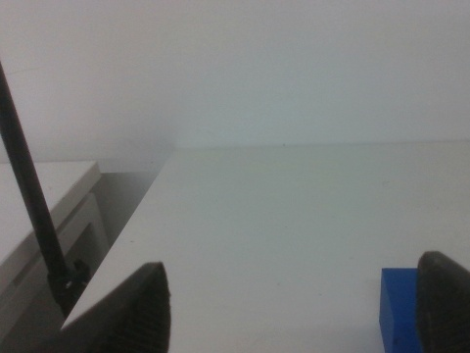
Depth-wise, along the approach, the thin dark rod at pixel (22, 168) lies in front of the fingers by 306 millimetres.
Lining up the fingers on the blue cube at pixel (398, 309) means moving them 67 millimetres to the right and 105 millimetres down.
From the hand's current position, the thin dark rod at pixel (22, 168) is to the left.
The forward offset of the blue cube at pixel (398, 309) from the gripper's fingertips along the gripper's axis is 122 millimetres.
